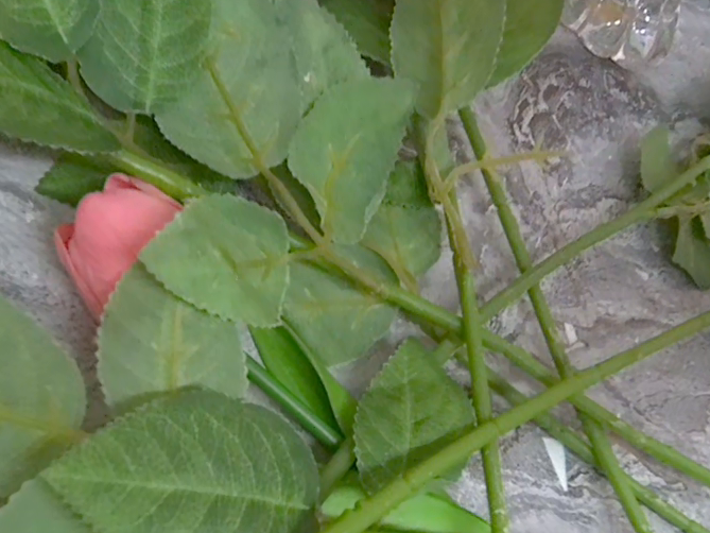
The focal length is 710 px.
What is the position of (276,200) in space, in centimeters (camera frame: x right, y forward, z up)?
(-2.0, 19.3, 1.4)

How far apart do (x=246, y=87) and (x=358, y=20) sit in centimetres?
7.2

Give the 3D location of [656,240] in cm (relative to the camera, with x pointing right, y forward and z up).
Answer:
(13.1, 31.4, 0.8)

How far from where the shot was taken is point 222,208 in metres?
0.169

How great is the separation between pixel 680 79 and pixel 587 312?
0.573ft

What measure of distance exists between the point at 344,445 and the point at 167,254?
0.210 ft

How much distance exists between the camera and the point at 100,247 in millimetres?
168

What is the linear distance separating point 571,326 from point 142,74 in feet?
0.540

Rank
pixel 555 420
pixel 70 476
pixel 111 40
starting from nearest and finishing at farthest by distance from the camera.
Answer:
1. pixel 70 476
2. pixel 111 40
3. pixel 555 420

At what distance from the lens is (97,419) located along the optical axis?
0.171 m

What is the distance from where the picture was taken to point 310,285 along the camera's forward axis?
0.202m

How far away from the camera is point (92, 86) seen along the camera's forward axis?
0.191 metres

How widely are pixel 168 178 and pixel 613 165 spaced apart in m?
0.213

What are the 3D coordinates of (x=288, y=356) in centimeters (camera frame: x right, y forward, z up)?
(-1.9, 19.8, -2.4)

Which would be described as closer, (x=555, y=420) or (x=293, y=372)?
(x=293, y=372)

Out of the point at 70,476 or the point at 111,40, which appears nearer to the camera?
the point at 70,476

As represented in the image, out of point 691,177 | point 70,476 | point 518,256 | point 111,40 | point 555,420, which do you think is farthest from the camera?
point 691,177

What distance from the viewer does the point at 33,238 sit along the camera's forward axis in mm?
190

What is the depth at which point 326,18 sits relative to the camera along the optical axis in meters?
0.200

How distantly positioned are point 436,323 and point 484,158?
7.5 centimetres

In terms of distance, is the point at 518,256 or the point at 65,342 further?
the point at 518,256

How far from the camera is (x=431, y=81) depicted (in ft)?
0.722

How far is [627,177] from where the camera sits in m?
0.325
